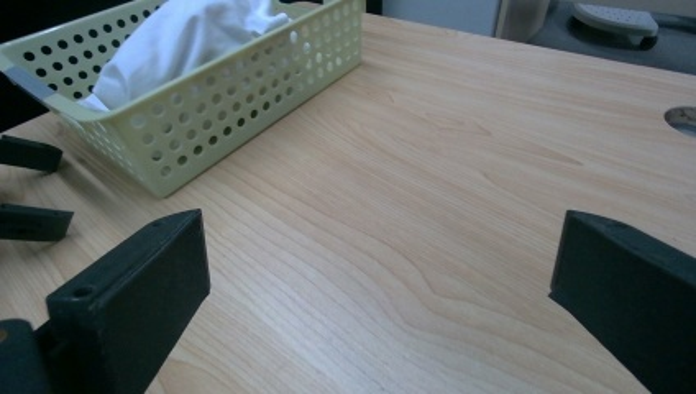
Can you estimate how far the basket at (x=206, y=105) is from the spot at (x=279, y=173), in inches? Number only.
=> 3.0
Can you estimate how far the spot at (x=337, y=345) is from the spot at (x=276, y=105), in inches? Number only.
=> 8.9
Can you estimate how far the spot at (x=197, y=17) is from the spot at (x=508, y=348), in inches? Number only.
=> 11.2
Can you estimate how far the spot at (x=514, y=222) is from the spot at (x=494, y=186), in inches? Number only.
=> 1.4
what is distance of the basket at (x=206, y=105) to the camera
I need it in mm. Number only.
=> 273
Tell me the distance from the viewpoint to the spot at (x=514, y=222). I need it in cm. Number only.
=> 24.0
